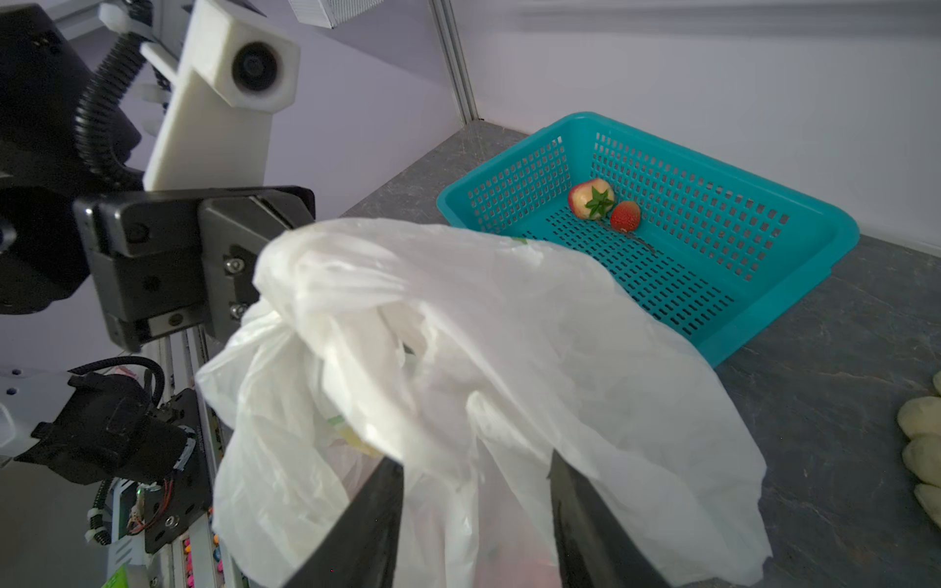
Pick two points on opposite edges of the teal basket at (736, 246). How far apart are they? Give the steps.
True size: about 35.2 cm
Edge pixels: (514, 146), (798, 299)
Size in the image = sqrt((798 - 514)^2 + (299 - 146)^2) = 323 px
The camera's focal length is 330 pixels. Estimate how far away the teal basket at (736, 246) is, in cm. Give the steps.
Depth = focal length * true size / size in the image = 330 * 35.2 / 323 = 36.0 cm
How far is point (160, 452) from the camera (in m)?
0.389
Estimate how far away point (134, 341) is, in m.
0.146
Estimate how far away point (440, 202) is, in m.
0.443
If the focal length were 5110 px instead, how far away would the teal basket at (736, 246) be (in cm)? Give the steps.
Depth = focal length * true size / size in the image = 5110 * 35.2 / 323 = 556.9 cm
